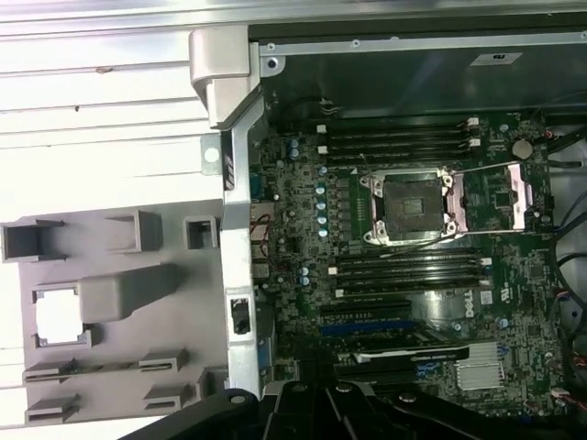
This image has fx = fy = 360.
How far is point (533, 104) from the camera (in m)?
0.355
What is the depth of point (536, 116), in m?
0.366
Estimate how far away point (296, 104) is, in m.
0.316
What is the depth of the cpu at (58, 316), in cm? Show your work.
Actual span ≈ 5.1 cm
Endpoints: (56, 290), (60, 343)
Apparent span = sqrt((60 - 56)^2 + (343 - 290)^2) = 53 px
Depth = focal length * actual span / apparent span = 360 * 5.1 / 53 = 34.6 cm
